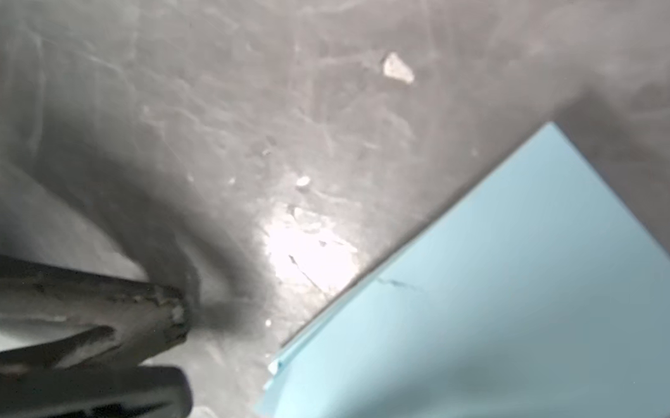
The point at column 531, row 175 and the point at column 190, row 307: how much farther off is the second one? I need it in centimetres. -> 3.1cm
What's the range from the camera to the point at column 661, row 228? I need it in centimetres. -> 7.2cm
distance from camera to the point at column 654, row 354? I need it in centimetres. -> 7.6cm
